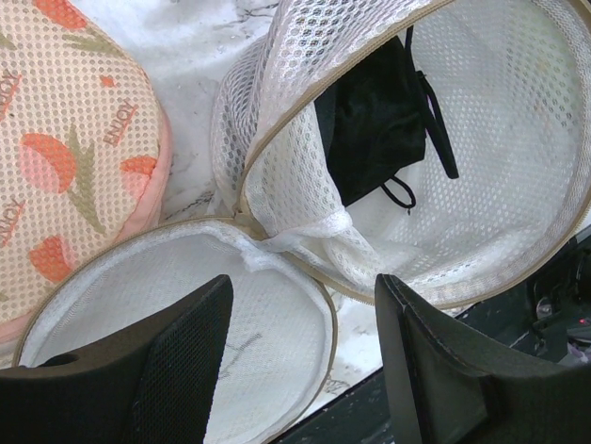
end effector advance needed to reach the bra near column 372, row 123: 148 mm.
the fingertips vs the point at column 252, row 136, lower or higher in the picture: Lower.
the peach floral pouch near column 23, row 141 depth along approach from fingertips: 65 mm.
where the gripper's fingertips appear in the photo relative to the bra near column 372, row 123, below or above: Below.
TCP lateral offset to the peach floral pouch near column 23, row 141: Left: 125 mm.
